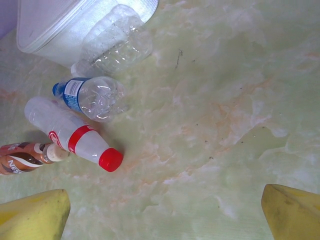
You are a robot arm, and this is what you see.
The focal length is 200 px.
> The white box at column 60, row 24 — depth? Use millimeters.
Approximately 264 mm.
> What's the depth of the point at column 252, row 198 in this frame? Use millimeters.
Approximately 190 mm.
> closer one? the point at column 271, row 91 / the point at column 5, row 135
The point at column 271, row 91.
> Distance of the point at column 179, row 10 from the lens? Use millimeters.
Approximately 271 mm.
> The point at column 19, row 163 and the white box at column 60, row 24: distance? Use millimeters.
Approximately 245 mm.
